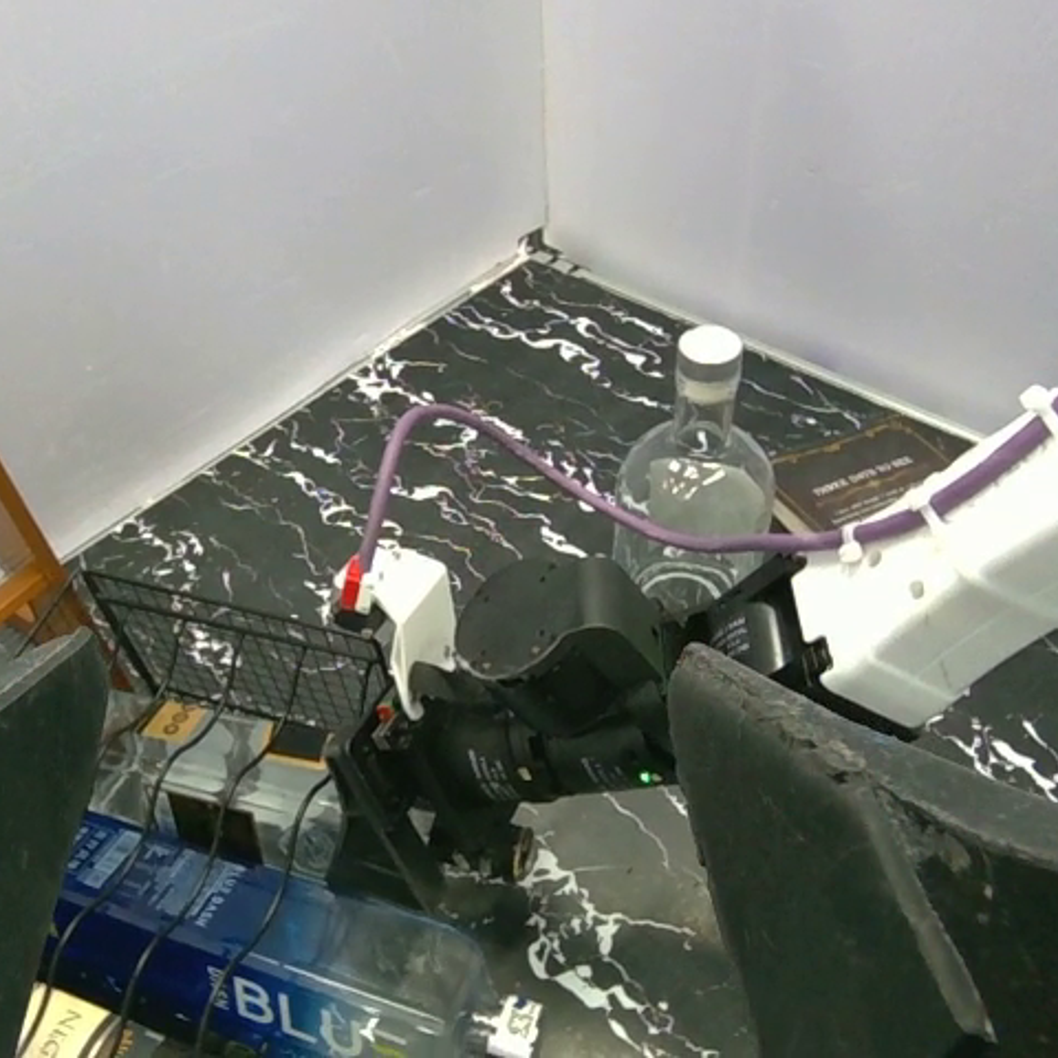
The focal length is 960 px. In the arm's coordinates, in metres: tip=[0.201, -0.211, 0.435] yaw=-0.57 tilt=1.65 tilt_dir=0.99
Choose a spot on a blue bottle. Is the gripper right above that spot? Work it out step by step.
Blue bottle: at (362, 979)
Where the gripper would land: below the picture
Offset right in the picture ≈ -0.056 m
Offset up in the picture ≈ 0.074 m
Picture right, in the arm's axes = (cos(yaw), sin(yaw)) = (cos(-0.57), sin(-0.57)) = (0.842, -0.540)
Picture up, in the arm's axes = (-sin(yaw), cos(yaw)) = (0.540, 0.842)
Move = offset right · picture right + offset up · picture up = -0.056 · (0.842, -0.540) + 0.074 · (0.540, 0.842) = (-0.007, 0.093) m
Goal = tip + move = (0.201, -0.211) + (-0.007, 0.093) = (0.194, -0.118) m
Distance to move = √((-0.007)² + 0.093²) = 0.093 m
Lined up (within 0.02 m)? 0.093 ≥ 0.02, so no
